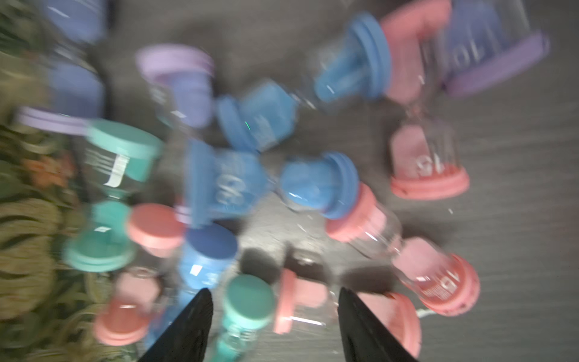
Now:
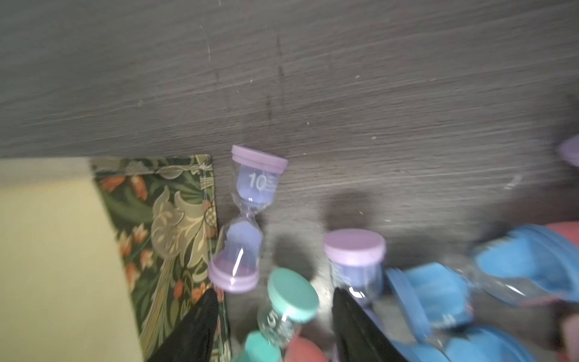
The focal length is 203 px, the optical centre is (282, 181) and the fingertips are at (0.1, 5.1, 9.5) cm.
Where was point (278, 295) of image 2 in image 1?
[95, 129]
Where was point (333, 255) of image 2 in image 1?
[143, 60]
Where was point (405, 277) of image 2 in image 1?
[234, 100]
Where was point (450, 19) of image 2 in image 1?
out of view
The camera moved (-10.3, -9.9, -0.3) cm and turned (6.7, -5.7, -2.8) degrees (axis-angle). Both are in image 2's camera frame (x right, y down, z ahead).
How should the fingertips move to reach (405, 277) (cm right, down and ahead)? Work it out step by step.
In image 1: (234, 100)
Lens distortion: small
Without the rotation = (234, 100) rotated by (-6.7, 5.7, 2.8) degrees = (260, 126)
Disparity in y = 126 − 277 = -151 px
Pixels from centre = 126 − 181 = -55 px
Depth = (focal length × move down − pixels from centre × move ahead) ÷ disparity = (203 × (-9.9) − (-55) × (-0.3)) ÷ (-151) = (-2009.7 − 16.5) ÷ (-151) = -2026.2 ÷ (-151) = 13.4 cm
Right of the camera ≈ 8.1 cm
Down from the camera ≈ 5.9 cm
From the fingertips = (right, down, depth) − fingertips = (8.1, 5.9, 13.4) − (0.1, 5.1, 9.5) = (8.0, 0.8, 3.9) cm
If I closed now, would that point be between the fingertips? no
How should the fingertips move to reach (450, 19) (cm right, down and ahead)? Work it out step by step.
In image 1: out of view, so can't triangulate
Depth by eye ≈ 14.3 cm
Right of the camera ≈ 11.9 cm
Down from the camera ≈ -10.7 cm
From the fingertips = (right, down, depth) − fingertips = (11.9, -10.7, 14.3) − (0.1, 5.1, 9.5) = (11.8, -15.8, 4.8) cm
If I closed now, would that point be between the fingertips? no
